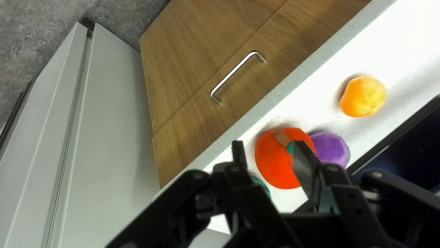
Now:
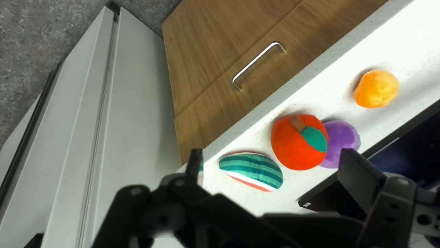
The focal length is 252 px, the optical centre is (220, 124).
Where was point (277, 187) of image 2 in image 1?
hidden
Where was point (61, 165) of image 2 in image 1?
[18, 199]
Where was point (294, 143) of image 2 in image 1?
[279, 160]
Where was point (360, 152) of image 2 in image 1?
[349, 163]
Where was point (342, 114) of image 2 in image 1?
[329, 124]
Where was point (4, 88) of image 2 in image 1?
out of view
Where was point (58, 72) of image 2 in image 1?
[27, 93]
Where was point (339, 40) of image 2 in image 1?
[320, 46]
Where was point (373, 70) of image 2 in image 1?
[358, 76]
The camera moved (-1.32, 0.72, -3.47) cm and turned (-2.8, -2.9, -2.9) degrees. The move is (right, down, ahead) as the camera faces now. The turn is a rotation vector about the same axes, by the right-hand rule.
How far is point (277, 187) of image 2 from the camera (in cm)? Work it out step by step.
In image 1: hidden, so can't triangulate
Estimated depth ~ 40.4 cm
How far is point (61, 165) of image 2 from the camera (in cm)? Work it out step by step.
In image 1: (18, 199)
Lens distortion: small
Corrected for the turn = (18, 199) rotated by (2.8, 2.9, 2.9) degrees = (37, 174)
Shift in x = 37 - 61 = -24 px
Pixels from centre = 37 - 220 = -183 px
Depth = (focal length * move right - pixels from centre * move ahead) / shift = (252 * (-1.32) - (-183) * (-3.47)) / (-24) = (-332.64 - 635.01) / (-24) = -967.65 / (-24) = 40.3 cm
